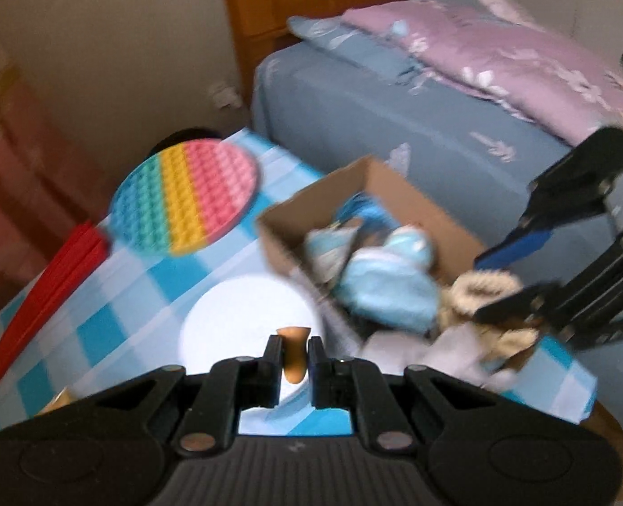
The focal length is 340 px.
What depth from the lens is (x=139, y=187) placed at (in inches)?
15.26

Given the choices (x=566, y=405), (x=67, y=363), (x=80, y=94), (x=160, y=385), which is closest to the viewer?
(x=160, y=385)

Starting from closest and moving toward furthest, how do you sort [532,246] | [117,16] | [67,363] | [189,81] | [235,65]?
[532,246]
[67,363]
[117,16]
[189,81]
[235,65]

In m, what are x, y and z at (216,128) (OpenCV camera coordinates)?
(-0.344, -0.460, 1.141)

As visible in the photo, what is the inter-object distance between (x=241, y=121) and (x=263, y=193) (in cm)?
93.5

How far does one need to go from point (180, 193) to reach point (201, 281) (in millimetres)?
125

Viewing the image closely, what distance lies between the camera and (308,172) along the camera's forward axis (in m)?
0.401

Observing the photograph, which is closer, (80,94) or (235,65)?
(80,94)

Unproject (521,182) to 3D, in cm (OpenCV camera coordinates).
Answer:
(39.6, -13.5, 53.2)

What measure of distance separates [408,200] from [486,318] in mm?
145

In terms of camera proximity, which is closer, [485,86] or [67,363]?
[67,363]

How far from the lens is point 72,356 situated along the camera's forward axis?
0.268 meters

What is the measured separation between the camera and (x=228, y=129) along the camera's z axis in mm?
1177

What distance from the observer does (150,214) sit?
36.0 cm

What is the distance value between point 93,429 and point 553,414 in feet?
1.065

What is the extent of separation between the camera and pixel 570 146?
0.586m

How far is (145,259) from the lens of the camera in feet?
1.099

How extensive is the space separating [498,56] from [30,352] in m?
1.045

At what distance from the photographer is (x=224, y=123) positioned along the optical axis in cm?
115.0

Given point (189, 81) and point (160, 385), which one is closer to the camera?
point (160, 385)

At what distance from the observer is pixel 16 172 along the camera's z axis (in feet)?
1.183

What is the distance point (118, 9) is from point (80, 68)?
19.9cm

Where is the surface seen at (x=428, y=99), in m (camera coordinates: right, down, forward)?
(0.277, -0.361, 0.695)
